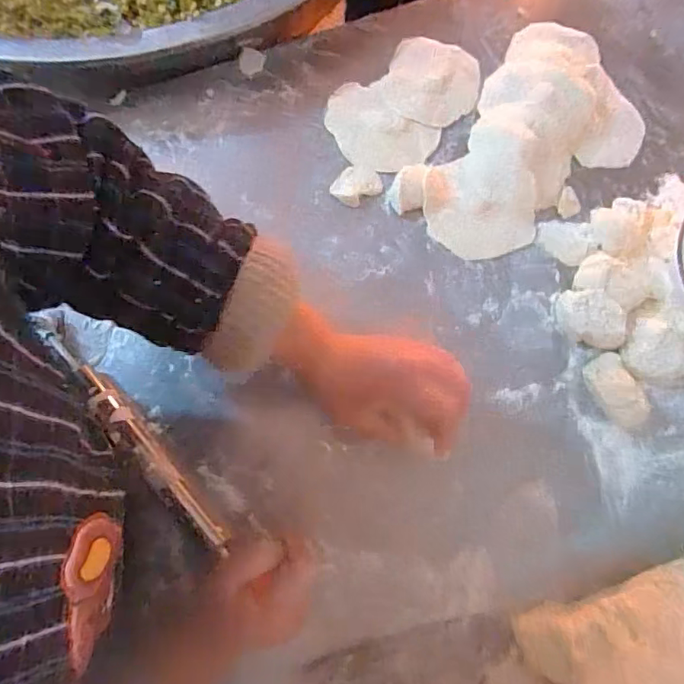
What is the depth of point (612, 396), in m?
0.447
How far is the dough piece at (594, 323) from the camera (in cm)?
48.2
